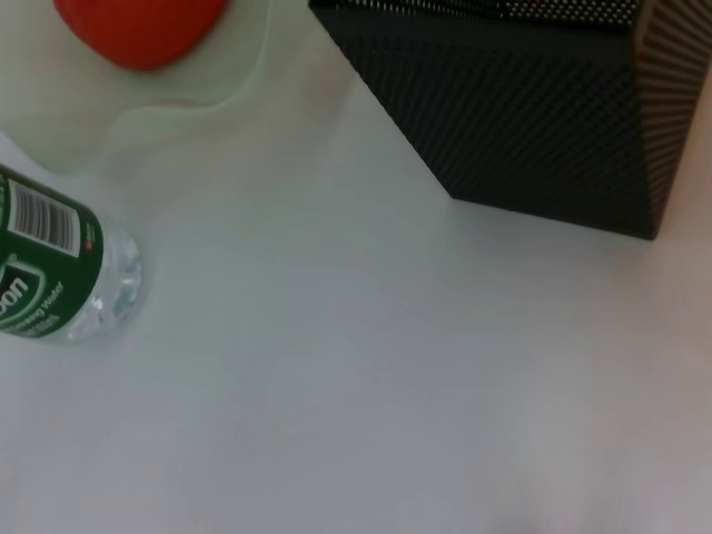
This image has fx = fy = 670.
the spot at column 73, row 254 range from camera:
254 mm
the spot at column 136, row 466 camera distance:
266 mm
distance camera to the spot at column 599, row 325:
214 mm
camera range to the spot at column 649, row 92:
147 mm
nearer of the spot at column 478, row 155 and the spot at column 100, row 387:
The spot at column 478, row 155
